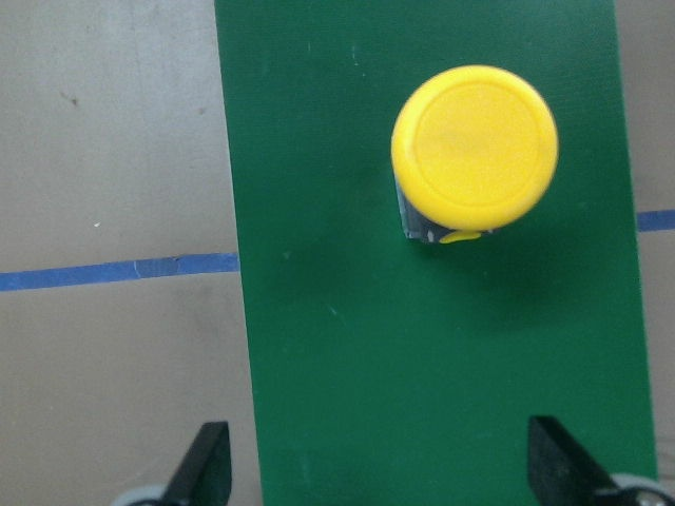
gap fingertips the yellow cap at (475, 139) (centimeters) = 9.6
